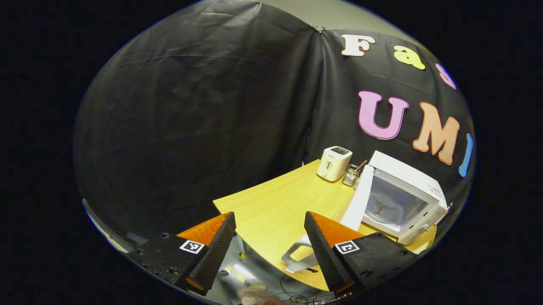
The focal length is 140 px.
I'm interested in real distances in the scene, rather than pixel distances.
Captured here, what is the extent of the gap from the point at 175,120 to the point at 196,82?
7.17 inches

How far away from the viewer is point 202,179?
0.55 metres

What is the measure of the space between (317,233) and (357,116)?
2.788 feet

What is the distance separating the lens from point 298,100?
2.625 ft

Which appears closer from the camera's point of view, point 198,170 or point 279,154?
point 198,170

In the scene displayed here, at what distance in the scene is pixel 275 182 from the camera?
0.59 metres

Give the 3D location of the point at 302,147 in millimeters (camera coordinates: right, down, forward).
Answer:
(232, -59, 982)

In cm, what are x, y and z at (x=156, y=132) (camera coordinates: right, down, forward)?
(-41.6, -9.0, 35.5)

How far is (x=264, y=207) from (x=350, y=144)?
69.5 centimetres

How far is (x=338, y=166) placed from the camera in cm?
61.0

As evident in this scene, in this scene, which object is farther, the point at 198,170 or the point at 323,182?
the point at 323,182

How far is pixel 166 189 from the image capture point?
0.44 metres

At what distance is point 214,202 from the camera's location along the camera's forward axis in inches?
16.05

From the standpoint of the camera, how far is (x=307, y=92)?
78.9cm

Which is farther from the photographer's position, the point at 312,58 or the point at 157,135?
the point at 312,58

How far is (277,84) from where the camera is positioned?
2.045 ft

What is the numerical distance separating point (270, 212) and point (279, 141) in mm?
503
